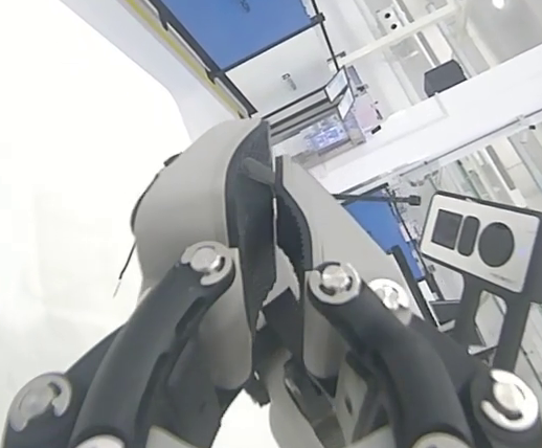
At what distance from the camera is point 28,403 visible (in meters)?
0.077

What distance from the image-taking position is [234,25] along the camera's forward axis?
2415mm

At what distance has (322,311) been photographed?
9.1 centimetres

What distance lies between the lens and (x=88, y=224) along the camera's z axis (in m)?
0.403

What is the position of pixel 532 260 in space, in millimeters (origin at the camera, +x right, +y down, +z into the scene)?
(103, 11, 193)

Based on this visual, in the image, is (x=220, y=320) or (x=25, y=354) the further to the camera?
(x=25, y=354)

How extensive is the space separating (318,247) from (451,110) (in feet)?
11.790

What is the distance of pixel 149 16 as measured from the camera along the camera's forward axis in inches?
84.80

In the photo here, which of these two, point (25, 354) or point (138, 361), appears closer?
point (138, 361)

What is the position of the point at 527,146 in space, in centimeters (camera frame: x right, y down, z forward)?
(247.4, -79.8, 449.6)

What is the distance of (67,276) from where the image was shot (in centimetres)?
35.8

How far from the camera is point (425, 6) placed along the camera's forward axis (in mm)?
4638

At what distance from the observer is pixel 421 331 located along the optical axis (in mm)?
85

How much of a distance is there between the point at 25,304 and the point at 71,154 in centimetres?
15.1

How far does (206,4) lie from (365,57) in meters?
2.769

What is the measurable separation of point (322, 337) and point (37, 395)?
0.049 metres

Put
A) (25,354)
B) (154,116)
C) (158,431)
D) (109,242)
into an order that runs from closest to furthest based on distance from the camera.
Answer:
(158,431) → (25,354) → (109,242) → (154,116)

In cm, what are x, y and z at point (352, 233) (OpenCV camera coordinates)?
(1.8, 0.1, 10.7)

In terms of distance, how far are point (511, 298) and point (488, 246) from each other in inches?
0.91

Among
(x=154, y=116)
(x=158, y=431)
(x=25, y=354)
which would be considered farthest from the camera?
(x=154, y=116)

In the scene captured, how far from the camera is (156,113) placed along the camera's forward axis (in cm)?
59.1

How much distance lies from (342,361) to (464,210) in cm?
16.2

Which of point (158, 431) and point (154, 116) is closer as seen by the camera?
point (158, 431)
